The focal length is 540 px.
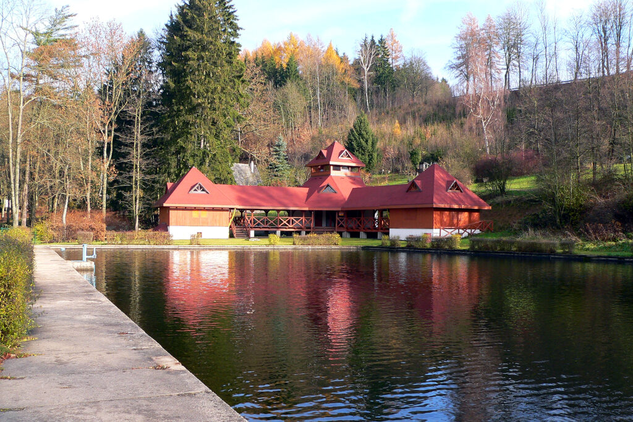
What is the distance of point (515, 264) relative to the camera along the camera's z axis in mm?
26266

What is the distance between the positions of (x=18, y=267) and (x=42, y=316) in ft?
9.01

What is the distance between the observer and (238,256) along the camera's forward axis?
30.0 meters

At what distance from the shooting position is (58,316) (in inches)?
403

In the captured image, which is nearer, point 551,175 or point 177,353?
point 177,353

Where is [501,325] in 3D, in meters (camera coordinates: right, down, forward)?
(4.06, 2.53, 11.84)

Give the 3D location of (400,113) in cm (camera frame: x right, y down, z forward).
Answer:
(1215, -1407, 7750)

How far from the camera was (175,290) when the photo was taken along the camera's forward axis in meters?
16.2

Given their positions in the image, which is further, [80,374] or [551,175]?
[551,175]

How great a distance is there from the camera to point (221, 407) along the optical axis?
5.55 meters

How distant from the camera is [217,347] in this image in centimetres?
968

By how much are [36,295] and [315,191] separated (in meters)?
38.7

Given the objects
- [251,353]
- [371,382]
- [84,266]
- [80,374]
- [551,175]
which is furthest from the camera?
[551,175]

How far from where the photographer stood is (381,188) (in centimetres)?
4672

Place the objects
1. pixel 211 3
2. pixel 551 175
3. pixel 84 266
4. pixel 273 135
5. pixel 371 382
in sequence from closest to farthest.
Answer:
pixel 371 382, pixel 84 266, pixel 551 175, pixel 211 3, pixel 273 135

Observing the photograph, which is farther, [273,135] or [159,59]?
[273,135]

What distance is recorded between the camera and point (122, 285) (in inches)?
671

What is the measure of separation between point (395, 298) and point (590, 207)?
2627cm

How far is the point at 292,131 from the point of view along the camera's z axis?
2913 inches

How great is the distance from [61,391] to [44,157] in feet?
146

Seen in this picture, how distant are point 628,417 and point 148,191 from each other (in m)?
49.7

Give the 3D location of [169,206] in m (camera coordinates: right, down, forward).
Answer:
(-11.70, -0.34, 42.69)

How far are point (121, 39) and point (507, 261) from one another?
1417 inches
